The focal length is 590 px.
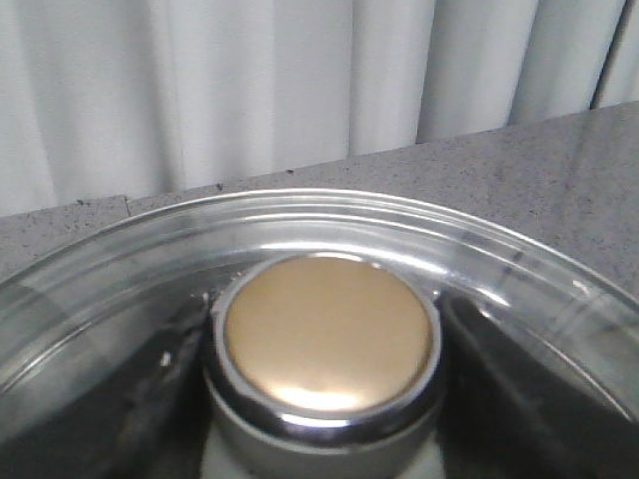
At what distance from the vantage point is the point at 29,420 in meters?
0.168

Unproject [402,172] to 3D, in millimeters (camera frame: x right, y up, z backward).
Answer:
(74, 60, -527)

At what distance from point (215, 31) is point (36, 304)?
11.37 inches

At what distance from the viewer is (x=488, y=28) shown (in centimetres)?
53.9

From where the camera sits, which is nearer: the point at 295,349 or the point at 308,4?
the point at 295,349

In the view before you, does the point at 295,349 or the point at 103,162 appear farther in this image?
the point at 103,162

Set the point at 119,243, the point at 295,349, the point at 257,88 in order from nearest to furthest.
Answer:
the point at 295,349, the point at 119,243, the point at 257,88

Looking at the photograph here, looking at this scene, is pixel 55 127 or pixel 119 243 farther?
pixel 55 127

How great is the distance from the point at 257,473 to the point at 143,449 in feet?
0.105

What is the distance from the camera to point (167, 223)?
0.716ft

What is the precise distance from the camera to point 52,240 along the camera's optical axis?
0.428m

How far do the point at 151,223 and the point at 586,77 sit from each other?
55.4 centimetres

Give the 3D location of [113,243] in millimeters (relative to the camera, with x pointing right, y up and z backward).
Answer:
(-72, -1, -210)

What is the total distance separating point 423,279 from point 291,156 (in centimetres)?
30.8

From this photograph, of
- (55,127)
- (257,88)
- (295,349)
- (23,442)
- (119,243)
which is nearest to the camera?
(23,442)

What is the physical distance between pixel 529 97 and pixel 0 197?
1.678 ft

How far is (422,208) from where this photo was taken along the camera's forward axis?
22.7 centimetres

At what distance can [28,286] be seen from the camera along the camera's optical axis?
19.0 centimetres

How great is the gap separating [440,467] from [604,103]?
652mm

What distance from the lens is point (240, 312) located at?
4.16 inches

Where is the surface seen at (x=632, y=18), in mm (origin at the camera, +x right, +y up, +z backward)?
(320, 226, -594)

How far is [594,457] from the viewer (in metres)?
0.063

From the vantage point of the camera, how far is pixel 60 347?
186 millimetres
